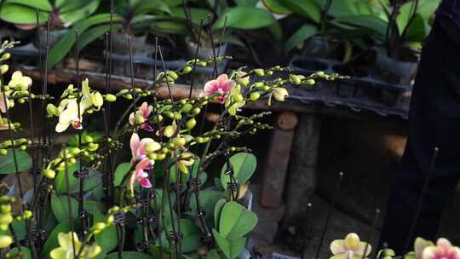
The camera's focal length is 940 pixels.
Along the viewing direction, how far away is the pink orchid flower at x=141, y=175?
approximately 1.41 metres
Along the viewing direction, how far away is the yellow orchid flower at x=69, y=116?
approximately 1.49 metres
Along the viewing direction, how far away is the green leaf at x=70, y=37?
approximately 2.34 metres
